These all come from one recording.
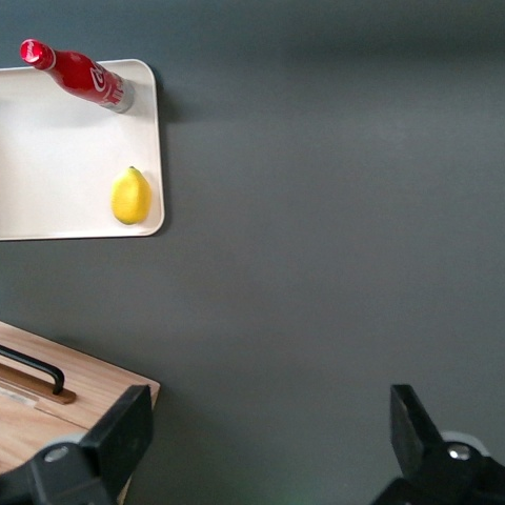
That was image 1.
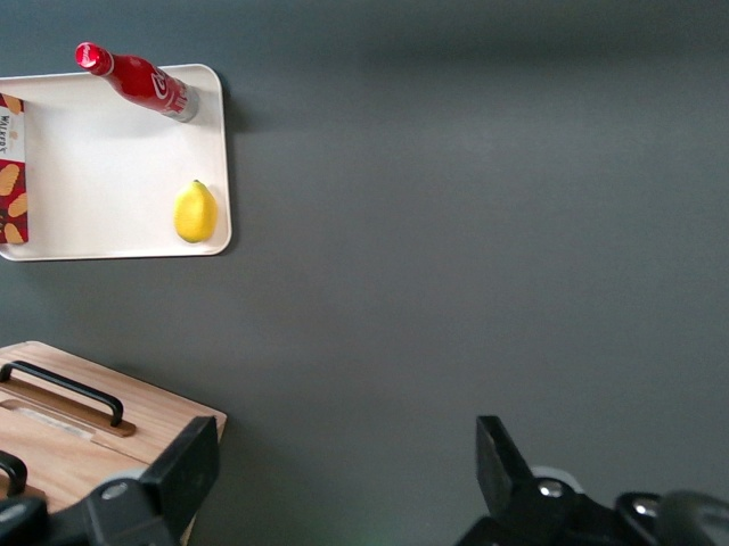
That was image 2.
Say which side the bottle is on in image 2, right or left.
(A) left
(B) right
A
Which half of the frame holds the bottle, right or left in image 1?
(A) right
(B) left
B
